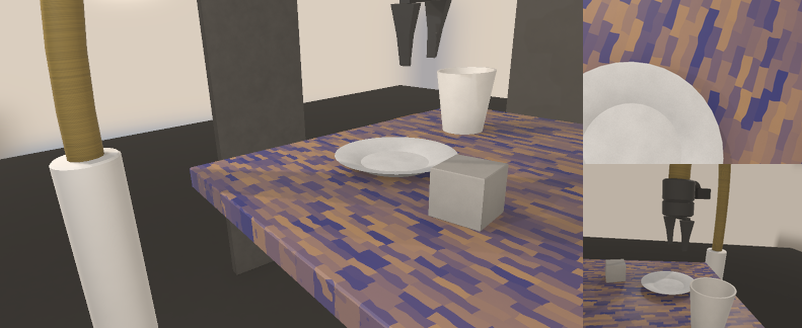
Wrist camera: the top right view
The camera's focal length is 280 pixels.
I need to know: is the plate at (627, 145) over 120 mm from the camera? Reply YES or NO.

YES

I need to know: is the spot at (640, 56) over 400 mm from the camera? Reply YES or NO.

NO

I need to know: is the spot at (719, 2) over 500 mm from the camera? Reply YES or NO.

NO

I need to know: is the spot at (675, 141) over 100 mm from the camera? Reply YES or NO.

YES

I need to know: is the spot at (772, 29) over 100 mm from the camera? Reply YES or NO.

YES

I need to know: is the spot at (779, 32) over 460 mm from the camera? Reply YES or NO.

NO

